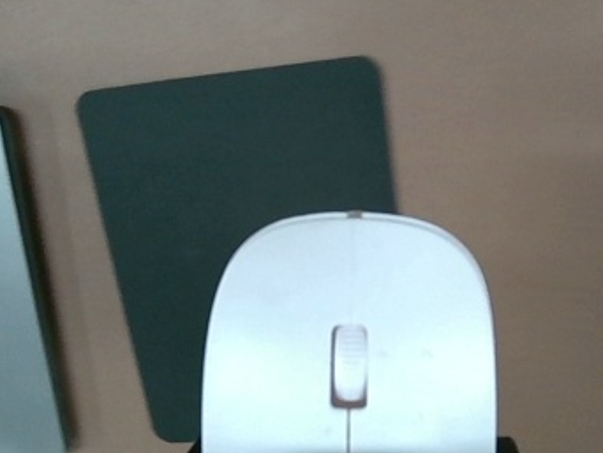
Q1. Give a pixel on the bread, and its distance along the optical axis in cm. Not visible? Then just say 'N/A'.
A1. N/A

